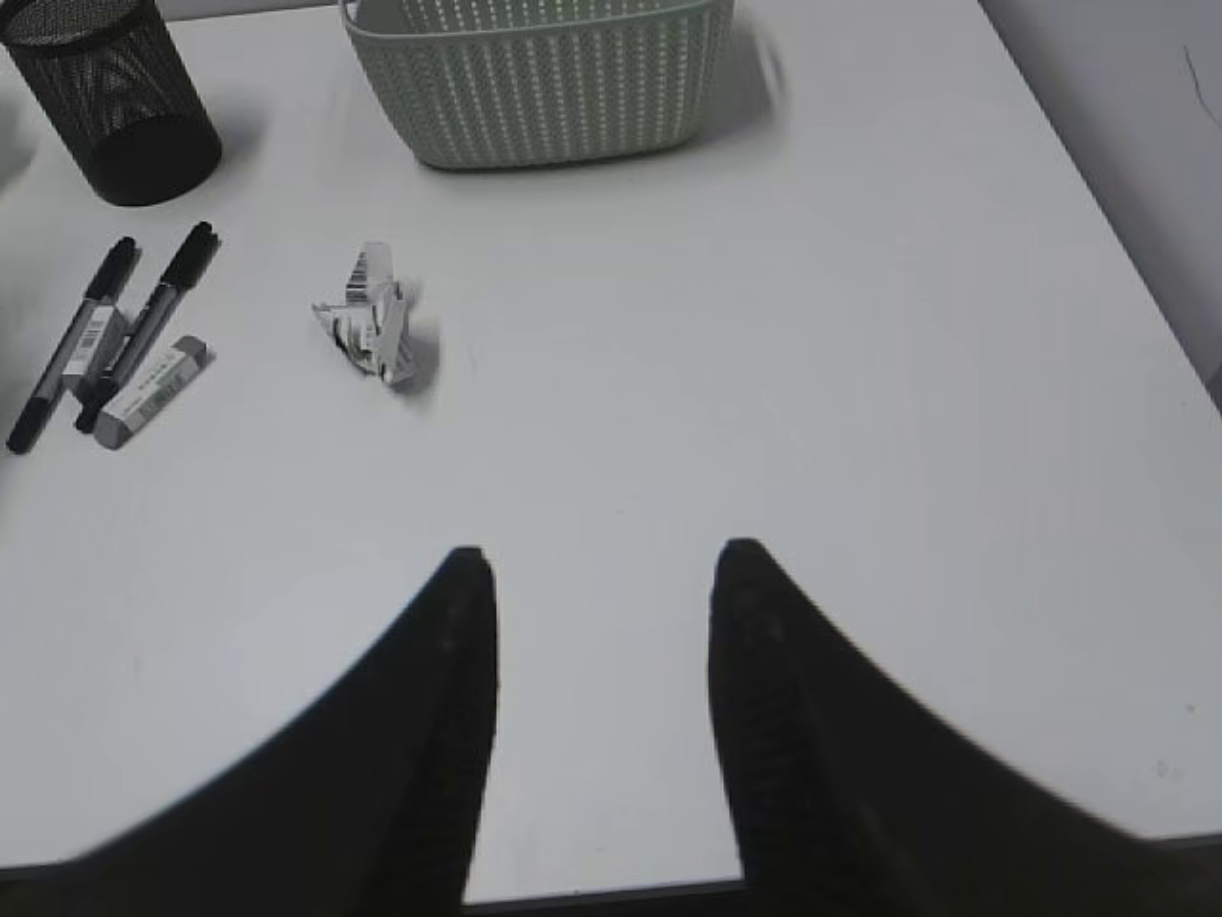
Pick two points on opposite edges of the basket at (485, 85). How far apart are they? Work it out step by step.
True span ≈ 16.9 cm
Edges: (373, 85), (711, 85)
Span in the image = 711 - 373 = 338 px
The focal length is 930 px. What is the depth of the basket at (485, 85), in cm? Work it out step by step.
Depth = focal length × true span / span in the image = 930 × 16.9 / 338 = 46.5 cm
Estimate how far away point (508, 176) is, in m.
0.51
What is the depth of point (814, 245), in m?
0.46
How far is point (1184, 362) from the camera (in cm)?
40.3
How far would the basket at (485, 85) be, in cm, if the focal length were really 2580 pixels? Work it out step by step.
Depth = focal length × true span / span in the image = 2580 × 16.9 / 338 = 129.0 cm
